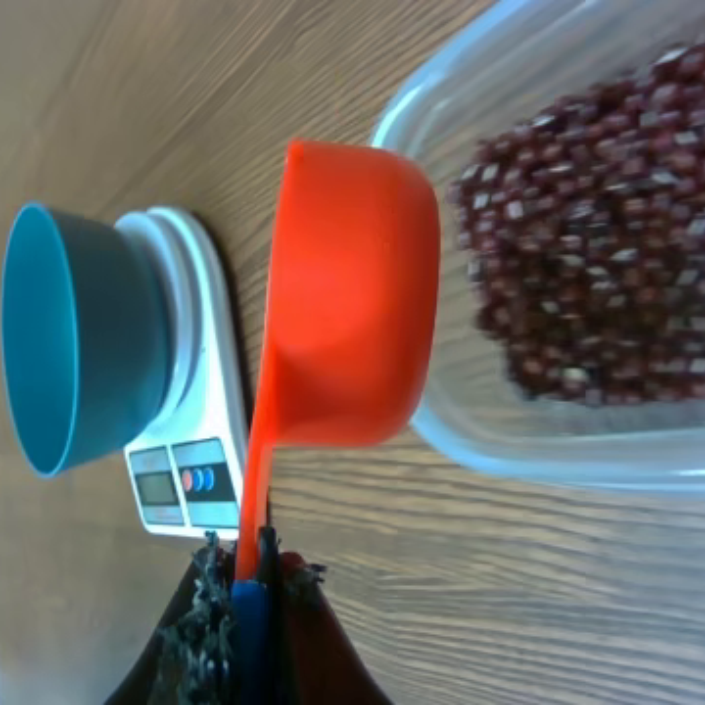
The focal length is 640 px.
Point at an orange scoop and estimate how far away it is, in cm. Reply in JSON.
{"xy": [353, 271], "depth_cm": 10.5}
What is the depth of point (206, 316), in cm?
37.7
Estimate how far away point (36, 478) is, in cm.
77.2
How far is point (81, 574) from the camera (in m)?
0.654
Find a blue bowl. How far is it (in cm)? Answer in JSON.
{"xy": [87, 353], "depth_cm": 32.4}
